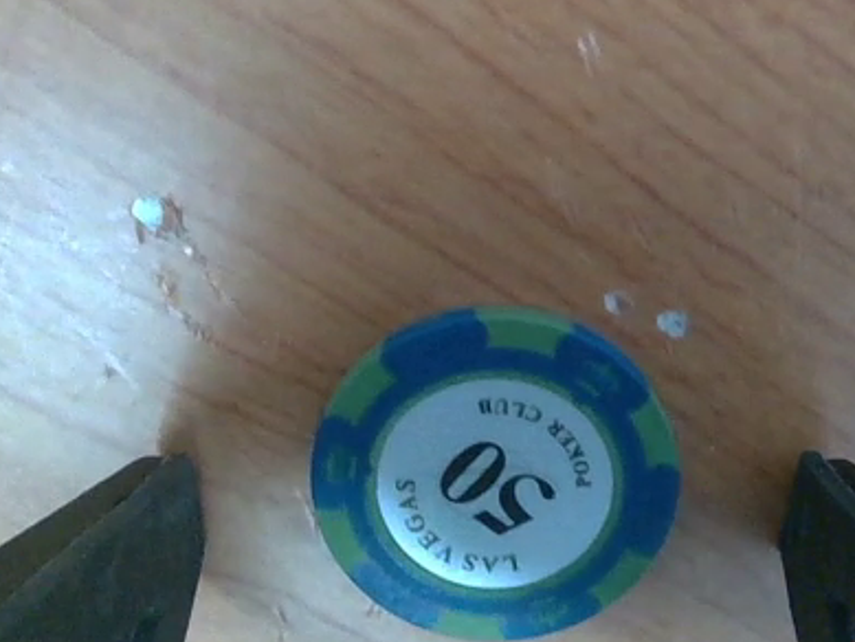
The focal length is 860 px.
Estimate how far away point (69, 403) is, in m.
0.094
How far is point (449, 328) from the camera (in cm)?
8.9
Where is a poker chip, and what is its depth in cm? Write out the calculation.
Position in the image: (497, 480)
Edges: (313, 473), (678, 473)
Apparent size = 678 − 313 = 365 px
Real size ≈ 4.0 cm
Distance = focal length × real size ÷ apparent size = 860 × 4.0 ÷ 365 = 9.4 cm
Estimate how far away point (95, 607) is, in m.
0.071
